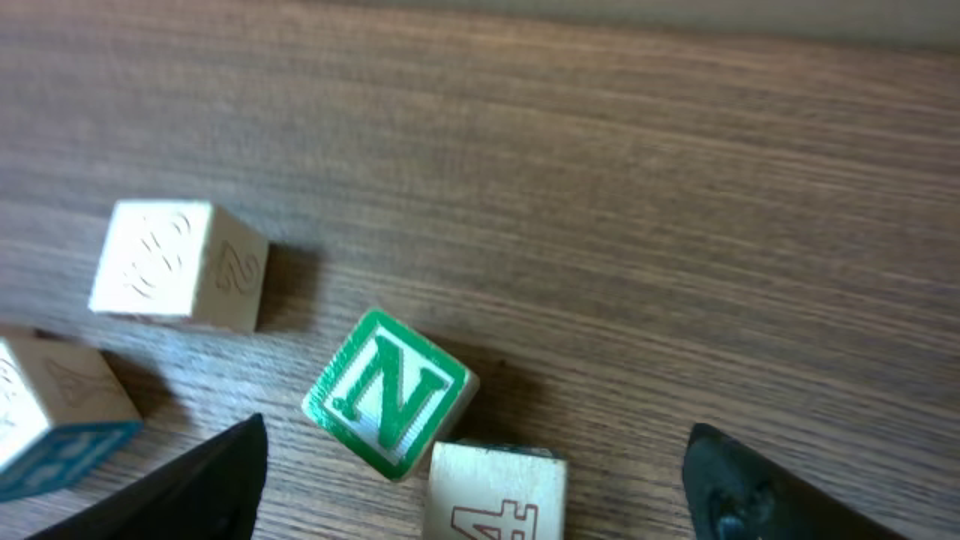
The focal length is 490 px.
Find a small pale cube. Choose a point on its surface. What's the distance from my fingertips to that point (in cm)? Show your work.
Where the fingertips would meet: pixel (474, 447), depth ~ 9.5 cm
Small pale cube: pixel (71, 420), depth ~ 12.2 cm
Forward = object depth - fingertip depth = 12.2 - 9.5 = 2.7 cm
Right of the fingertips ~ -10.2 cm
Down from the fingertips ~ 0.4 cm
Straight-line distance = sqrt(forward**2 + right**2 + down**2) = sqrt(2.7**2 + (-10.2)**2 + 0.4**2) = 10.6 cm
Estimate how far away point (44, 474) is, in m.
0.127
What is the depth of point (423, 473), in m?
0.132
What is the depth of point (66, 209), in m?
0.167
